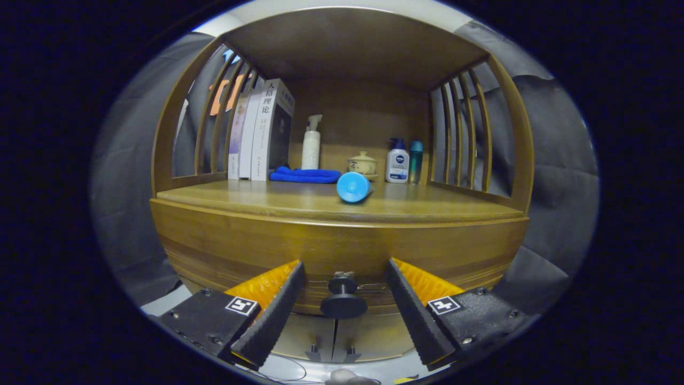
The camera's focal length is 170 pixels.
- closer: the wooden countertop near <256, 200> or the white pump bottle near <311, 144>: The wooden countertop.
- the surface at <453, 145> distance from viewpoint: 36.8 centimeters.
- direct distance the folded blue cloth near <305, 175>–the small lidded ceramic jar near <362, 163>: 14.3 centimeters.
- the small lidded ceramic jar near <362, 163> distance from viewpoint: 40.6 centimeters.
- sensor-to-folded blue cloth near <305, 175> distance: 34.3 centimeters.
- the lotion bottle near <397, 162> or the surface at <258, 115> nearer camera: The surface at <258, 115>.
- the surface at <308, 227> distance from lens: 12.8 centimeters.
